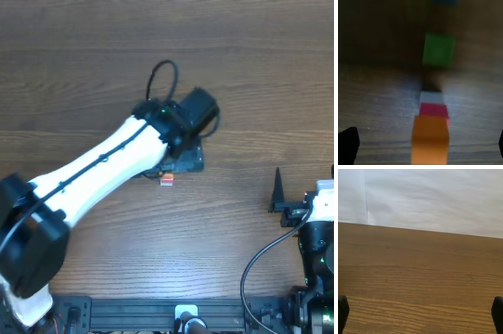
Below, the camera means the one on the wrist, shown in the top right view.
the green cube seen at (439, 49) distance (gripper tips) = 3 inches
